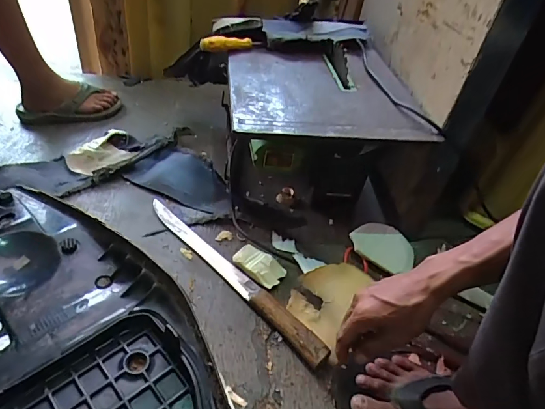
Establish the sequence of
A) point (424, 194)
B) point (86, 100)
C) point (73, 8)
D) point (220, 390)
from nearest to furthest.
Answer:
point (220, 390) < point (424, 194) < point (86, 100) < point (73, 8)

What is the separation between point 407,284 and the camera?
1.517 ft

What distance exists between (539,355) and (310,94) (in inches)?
18.71

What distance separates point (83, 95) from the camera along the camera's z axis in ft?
2.834

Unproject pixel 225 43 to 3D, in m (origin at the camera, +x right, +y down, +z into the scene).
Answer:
(-0.089, -0.300, 0.709)

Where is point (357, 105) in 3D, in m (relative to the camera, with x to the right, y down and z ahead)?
(0.144, -0.168, 0.669)

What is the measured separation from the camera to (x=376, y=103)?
0.682 meters

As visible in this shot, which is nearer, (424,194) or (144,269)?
(144,269)

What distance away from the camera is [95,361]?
0.422m

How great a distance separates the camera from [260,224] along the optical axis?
2.400 ft

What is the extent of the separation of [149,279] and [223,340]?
0.493 feet

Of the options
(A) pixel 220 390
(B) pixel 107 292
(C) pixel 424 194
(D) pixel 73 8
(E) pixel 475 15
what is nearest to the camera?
(A) pixel 220 390

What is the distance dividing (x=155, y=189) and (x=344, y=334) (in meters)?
0.468

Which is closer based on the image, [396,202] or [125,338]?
[125,338]

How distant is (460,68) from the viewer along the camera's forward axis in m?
0.598

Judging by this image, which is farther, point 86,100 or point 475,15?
point 86,100

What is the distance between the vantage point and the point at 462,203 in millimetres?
831

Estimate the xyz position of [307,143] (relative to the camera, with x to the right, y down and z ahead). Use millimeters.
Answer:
(52, -94, 596)

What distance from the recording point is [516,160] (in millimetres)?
781

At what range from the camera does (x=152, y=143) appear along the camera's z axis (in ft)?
2.748

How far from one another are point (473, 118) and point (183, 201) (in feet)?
1.706

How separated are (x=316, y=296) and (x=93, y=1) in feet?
3.120

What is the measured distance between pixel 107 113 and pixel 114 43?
29.0cm
